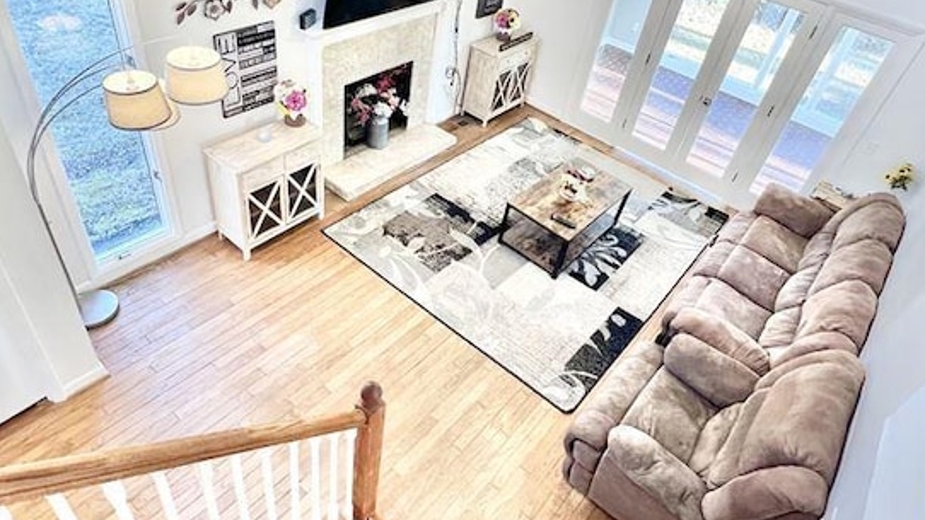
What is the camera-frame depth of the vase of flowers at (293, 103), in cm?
455.9
